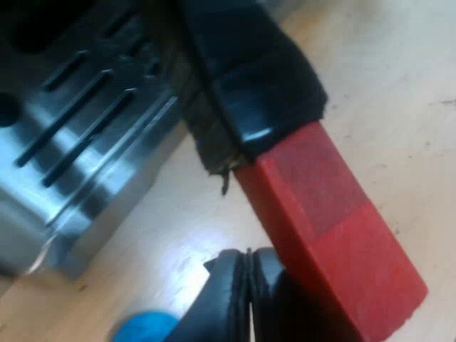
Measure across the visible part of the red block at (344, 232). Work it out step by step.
Physical size ≈ 2.0 cm
Edges: (288, 269), (377, 211)
Size in the image = sqrt((377 - 288)^2 + (269 - 211)^2) = 106 px
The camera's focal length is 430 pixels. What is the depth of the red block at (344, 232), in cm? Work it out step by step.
Depth = focal length * physical size / size in the image = 430 * 2.0 / 106 = 8.1 cm
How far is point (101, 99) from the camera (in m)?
0.23
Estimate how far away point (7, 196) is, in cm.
20.2
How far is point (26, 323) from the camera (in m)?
0.24
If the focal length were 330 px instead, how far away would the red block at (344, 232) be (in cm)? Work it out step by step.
Depth = focal length * physical size / size in the image = 330 * 2.0 / 106 = 6.2 cm
